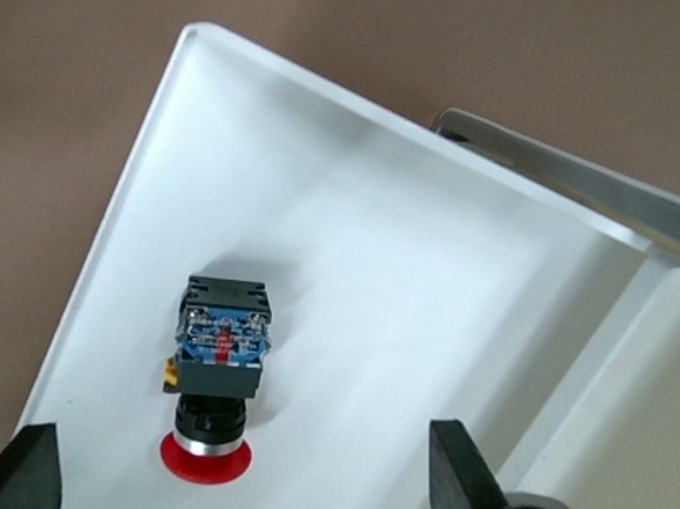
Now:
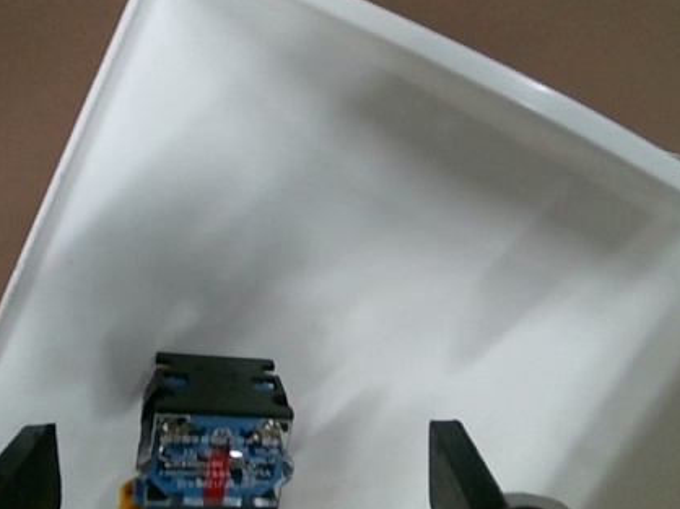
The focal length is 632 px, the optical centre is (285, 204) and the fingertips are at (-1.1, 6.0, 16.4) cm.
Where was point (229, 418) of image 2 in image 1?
[231, 310]
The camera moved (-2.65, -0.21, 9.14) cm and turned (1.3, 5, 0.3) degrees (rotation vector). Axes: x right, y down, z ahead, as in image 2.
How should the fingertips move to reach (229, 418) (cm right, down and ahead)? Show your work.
Match in image 1: (231, 310)
Lens distortion: small
With the camera's turn undone = (231, 310) rotated by (-1.3, -5, -0.3) degrees = (175, 327)
Parallax in y = 327 - 418 = -91 px
Pixels from centre = 327 - 204 = 123 px
Depth = (focal length * move down - pixels from centre * move ahead) / parallax = (632 * (-0.21) - 123 * 9.14) / (-91) = (-132.72 - 1124.22) / (-91) = -1256.94 / (-91) = 13.8 cm
Right of the camera = (x - centre x) * depth / focal length = (229 - 285) * 13.8 / 632 = -1.2 cm
Down from the camera = (y - centre y) * depth / focal length = (418 - 204) * 13.8 / 632 = 4.7 cm
Offset = (right, down, depth) - fingertips = (-1.2, 4.7, 13.8) - (-1.1, 6.0, 16.4) = (-0.1, -1.3, -2.6) cm
Would the fingertips close on that exact spot? maybe
